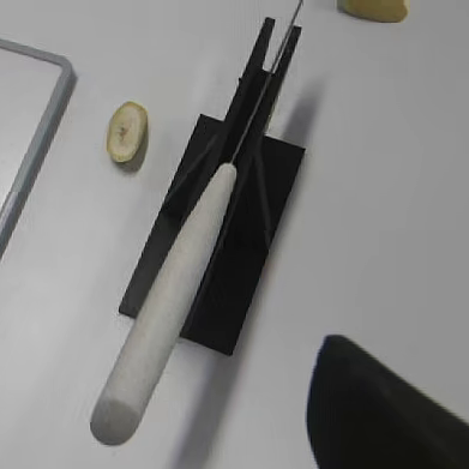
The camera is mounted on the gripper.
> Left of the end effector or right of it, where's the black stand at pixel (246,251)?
Right
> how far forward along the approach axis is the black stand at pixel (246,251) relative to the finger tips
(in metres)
0.26 m
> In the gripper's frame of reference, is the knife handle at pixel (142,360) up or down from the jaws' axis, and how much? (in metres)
0.06 m down
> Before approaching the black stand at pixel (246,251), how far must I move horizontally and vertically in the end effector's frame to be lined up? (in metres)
0.07 m right, then 0.08 m down
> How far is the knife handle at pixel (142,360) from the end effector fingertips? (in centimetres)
11 cm
